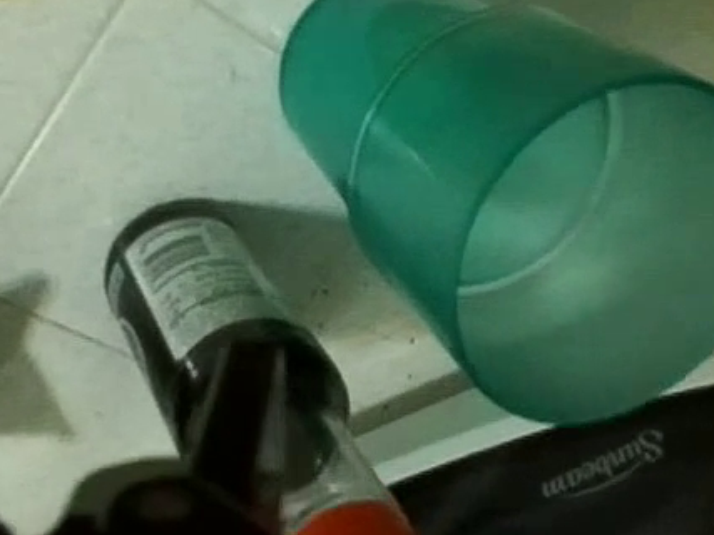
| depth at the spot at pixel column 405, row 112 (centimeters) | 28.9 |
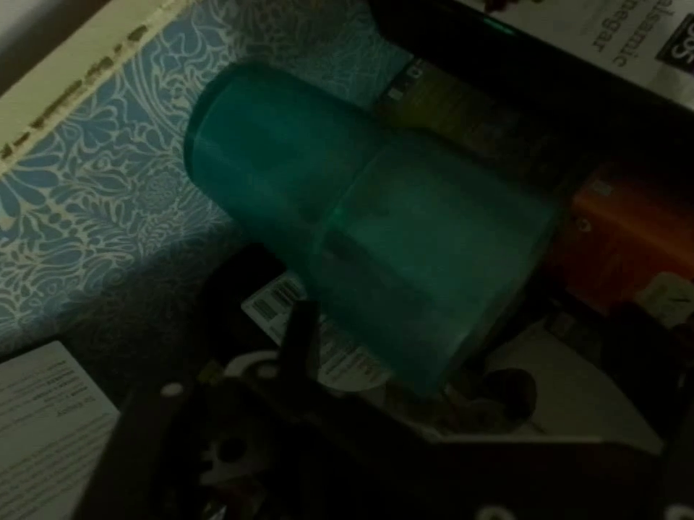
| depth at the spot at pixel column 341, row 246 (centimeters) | 18.4 |
